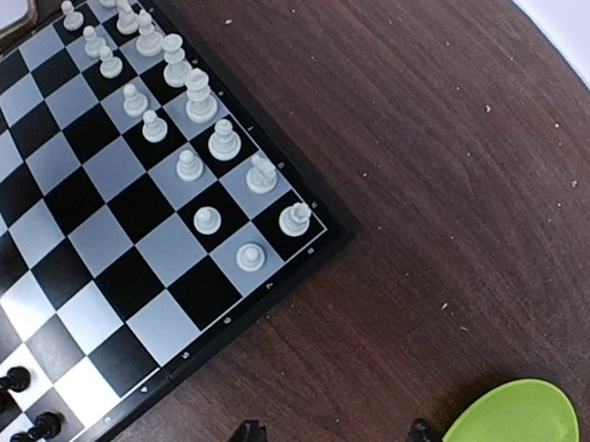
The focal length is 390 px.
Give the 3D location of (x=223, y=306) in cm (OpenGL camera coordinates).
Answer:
(-4.1, -4.8, -21.5)

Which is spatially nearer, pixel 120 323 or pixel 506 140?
pixel 120 323

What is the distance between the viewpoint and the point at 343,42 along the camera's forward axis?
0.933 ft

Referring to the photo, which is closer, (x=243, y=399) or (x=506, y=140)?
(x=243, y=399)

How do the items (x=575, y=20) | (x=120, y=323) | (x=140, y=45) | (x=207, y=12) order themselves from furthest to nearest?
(x=575, y=20)
(x=207, y=12)
(x=140, y=45)
(x=120, y=323)

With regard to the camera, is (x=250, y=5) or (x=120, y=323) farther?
(x=250, y=5)

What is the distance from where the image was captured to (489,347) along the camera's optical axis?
9.82 inches

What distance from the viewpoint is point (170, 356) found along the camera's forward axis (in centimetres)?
20.4

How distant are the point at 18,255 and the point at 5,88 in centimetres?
12.5

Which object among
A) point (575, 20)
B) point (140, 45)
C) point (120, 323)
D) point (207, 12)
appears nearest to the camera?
point (120, 323)

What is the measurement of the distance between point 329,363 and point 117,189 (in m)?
0.168

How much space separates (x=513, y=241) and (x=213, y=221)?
224 millimetres

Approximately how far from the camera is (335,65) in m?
0.278

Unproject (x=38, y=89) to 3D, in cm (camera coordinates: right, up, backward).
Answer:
(-18.2, 9.2, -22.3)

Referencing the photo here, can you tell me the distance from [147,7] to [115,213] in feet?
0.518

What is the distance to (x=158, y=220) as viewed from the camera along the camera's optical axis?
21.9 centimetres

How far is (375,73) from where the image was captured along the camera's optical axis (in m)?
0.282

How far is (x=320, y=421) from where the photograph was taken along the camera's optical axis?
0.223 meters

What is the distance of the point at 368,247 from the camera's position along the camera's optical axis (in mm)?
251

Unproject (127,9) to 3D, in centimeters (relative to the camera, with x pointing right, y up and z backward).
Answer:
(-11.7, 14.4, -22.5)

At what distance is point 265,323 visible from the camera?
0.760ft

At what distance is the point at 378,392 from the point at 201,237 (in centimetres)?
14.8

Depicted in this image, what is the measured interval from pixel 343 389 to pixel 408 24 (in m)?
0.296
